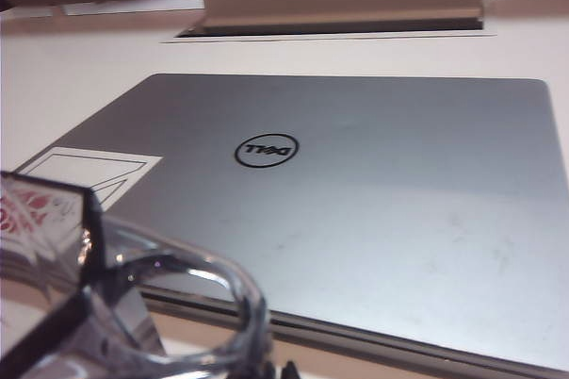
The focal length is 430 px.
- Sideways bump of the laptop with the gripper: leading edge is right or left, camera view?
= right
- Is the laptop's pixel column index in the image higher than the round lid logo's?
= yes
